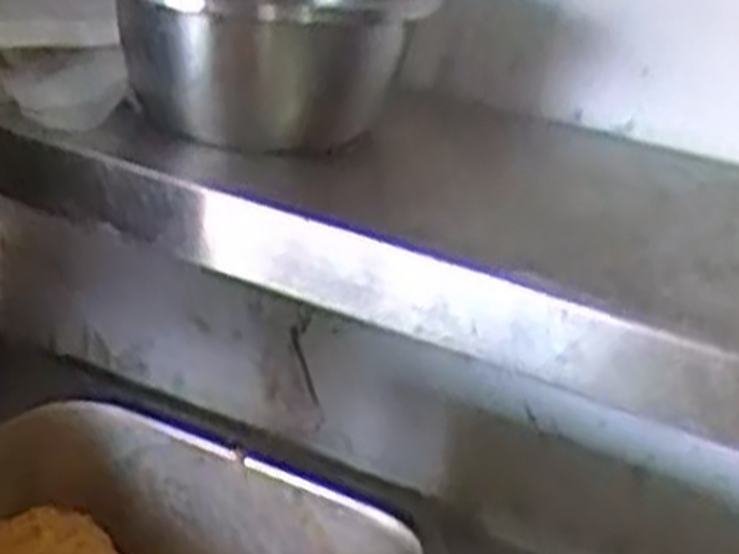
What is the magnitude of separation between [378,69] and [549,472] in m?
0.345

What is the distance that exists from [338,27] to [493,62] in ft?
0.536

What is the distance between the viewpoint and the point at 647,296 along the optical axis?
0.628 metres

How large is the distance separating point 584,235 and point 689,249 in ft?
0.176

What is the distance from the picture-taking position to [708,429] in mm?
590

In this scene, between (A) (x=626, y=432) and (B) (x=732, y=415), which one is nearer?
(B) (x=732, y=415)

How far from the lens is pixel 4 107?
804 millimetres

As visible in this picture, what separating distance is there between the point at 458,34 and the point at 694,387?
366 millimetres

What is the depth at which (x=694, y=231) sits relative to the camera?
0.724 meters

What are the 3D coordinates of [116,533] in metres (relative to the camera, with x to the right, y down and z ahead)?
(-0.147, 0.149, 0.793)

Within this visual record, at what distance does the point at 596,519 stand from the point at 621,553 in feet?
0.093

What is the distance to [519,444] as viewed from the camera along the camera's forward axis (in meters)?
0.983

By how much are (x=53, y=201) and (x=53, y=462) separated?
0.152 m

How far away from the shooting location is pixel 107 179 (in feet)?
2.317

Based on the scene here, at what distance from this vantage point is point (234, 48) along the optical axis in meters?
0.754

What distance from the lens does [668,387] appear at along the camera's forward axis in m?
0.594

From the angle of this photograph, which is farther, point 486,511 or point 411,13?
point 486,511

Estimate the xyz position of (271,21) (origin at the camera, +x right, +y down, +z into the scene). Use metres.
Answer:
(-0.053, -0.139, 0.744)

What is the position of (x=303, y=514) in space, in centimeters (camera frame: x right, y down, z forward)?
(-3.5, 12.5, 72.5)

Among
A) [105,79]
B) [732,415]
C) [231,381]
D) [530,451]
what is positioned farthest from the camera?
[231,381]

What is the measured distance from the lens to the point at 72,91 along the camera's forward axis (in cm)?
87.2

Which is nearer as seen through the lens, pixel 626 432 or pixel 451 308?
pixel 451 308

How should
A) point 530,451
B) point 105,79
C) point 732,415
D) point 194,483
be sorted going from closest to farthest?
point 732,415, point 194,483, point 105,79, point 530,451
